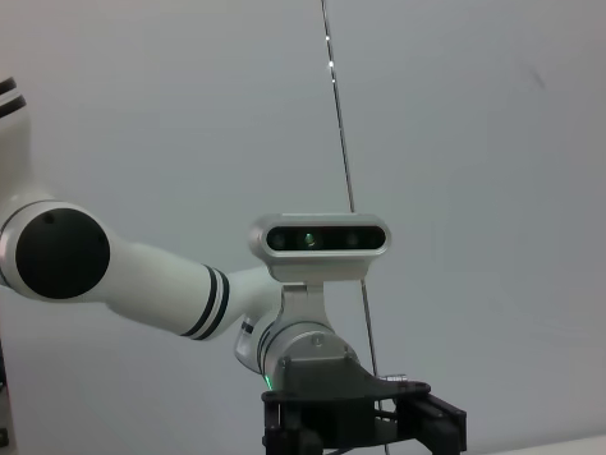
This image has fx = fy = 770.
Operator: In the actual world, point [205, 210] is how far from point [514, 83]? A rough figure will do. Answer in a sentence.
Robot: A string stretched from point [205, 210] to point [514, 83] would measure 386 millimeters.
Operator: Distance from camera to point [450, 398]: does it exceed 400 millimeters? Write 1 for yes and 0 for no.
Robot: 1
Operator: What's the camera's distance to point [205, 210]? A rough figure will do. Answer in a sentence.
Robot: Point [205, 210] lies at roughly 880 millimeters from the camera.
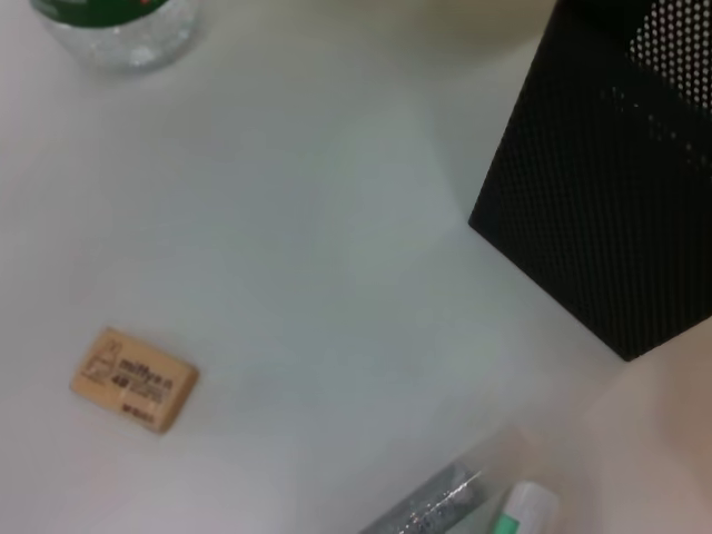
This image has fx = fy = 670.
Operator: In the actual world, point [428, 437] is how far from point [386, 439]? A rough figure will do. Answer in a sentence.
Robot: A string stretched from point [428, 437] to point [386, 439] would measure 13 millimeters.
Operator: Distance from camera to point [592, 75]: does it exceed 86 millimeters? Write 1 for yes and 0 for no.
Robot: 1
Operator: What's the camera's distance to point [478, 231]? A rough figure will do. Answer in a sentence.
Robot: Point [478, 231] lies at roughly 233 millimeters from the camera.
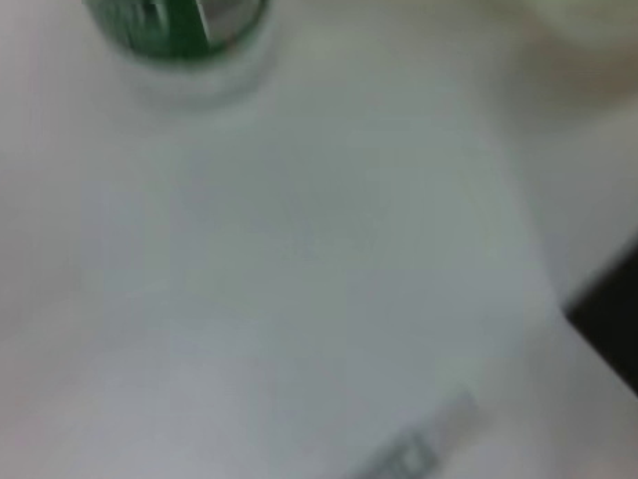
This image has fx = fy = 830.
Operator: In the actual world, point [261, 312] is how far from point [341, 418]? A rough figure will do. Answer in a sentence.
Robot: A string stretched from point [261, 312] to point [341, 418] would measure 42 millimeters.
Operator: Distance from camera to point [617, 142]: does it exceed 630 millimeters? Write 1 for yes and 0 for no.
Robot: 0
Operator: What's the camera's distance to point [341, 418]? A rough figure will do. Answer in a sentence.
Robot: Point [341, 418] lies at roughly 257 millimeters from the camera.
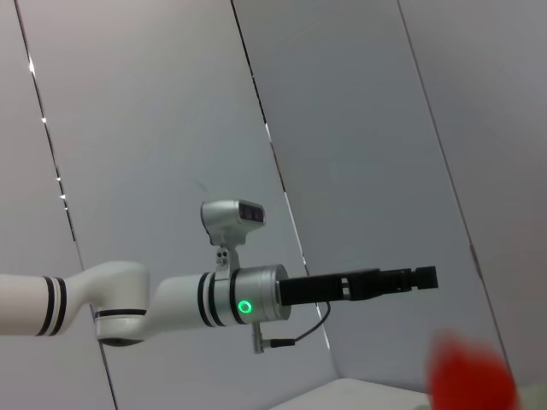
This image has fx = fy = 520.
Operator: In the actual world, point [293, 92] is how far from point [273, 243]? A rough figure will do. Answer in a sentence.
Robot: A string stretched from point [293, 92] to point [273, 243] would measure 290 millimeters.
Operator: Distance from camera to point [307, 351]: does it exceed 600 millimeters? Write 1 for yes and 0 for no.
Robot: 1
Operator: What's the camera's distance to point [60, 102]? A rough figure will do. Answer in a sentence.
Robot: Point [60, 102] lies at roughly 876 millimeters from the camera.
